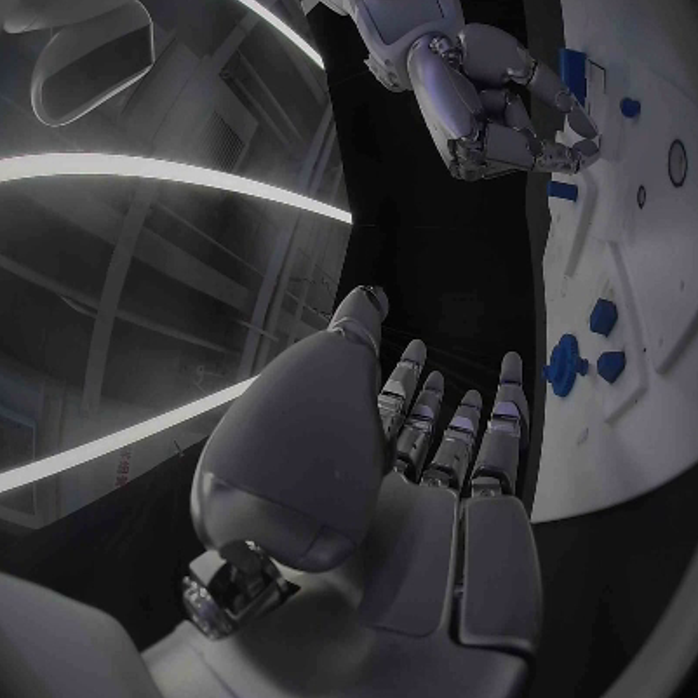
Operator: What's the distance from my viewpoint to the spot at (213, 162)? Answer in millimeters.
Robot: About 2023 mm.
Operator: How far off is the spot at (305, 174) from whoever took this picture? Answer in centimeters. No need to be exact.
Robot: About 316 cm.
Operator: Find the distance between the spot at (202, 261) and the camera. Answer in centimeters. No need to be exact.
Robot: About 228 cm.
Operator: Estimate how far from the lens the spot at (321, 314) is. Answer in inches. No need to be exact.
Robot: About 164 in.
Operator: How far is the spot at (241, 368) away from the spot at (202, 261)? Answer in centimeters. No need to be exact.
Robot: About 131 cm.
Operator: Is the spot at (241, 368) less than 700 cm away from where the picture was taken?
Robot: Yep.
